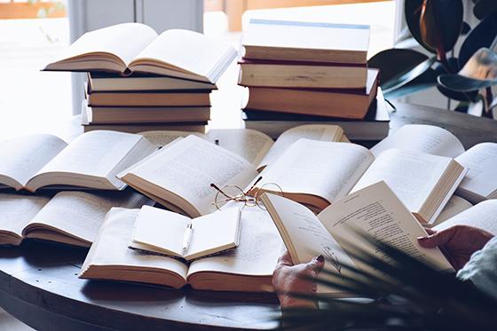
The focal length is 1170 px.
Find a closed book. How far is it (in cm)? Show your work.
Location: (351, 127)
Edge pixels: (244, 122), (388, 122)
Span in pixels = 388 - 244 = 144 px
True span ≈ 31.0 cm
Distance = focal length · true span / span in pixels = 1170 · 31.0 / 144 = 251.9 cm
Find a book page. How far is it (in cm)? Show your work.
Location: (378, 224)
Edge pixels: (332, 205), (451, 267)
Span in pixels = √((451 - 332)² + (267 - 205)²) = 134 px
True span ≈ 21.3 cm
Distance = focal length · true span / span in pixels = 1170 · 21.3 / 134 = 186.0 cm
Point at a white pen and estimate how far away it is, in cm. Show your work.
Location: (187, 238)
Edge pixels: (184, 256), (190, 222)
Span in pixels = √((190 - 184)² + (256 - 222)²) = 35 px
True span ≈ 5.6 cm
Distance = focal length · true span / span in pixels = 1170 · 5.6 / 35 = 187.2 cm
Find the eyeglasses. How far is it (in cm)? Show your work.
Location: (246, 195)
Edge pixels: (214, 198), (282, 191)
Span in pixels = √((282 - 214)² + (198 - 191)²) = 68 px
True span ≈ 12.2 cm
Distance = focal length · true span / span in pixels = 1170 · 12.2 / 68 = 209.9 cm
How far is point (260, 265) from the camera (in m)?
1.830
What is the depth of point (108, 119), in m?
2.494
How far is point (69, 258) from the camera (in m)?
1.934
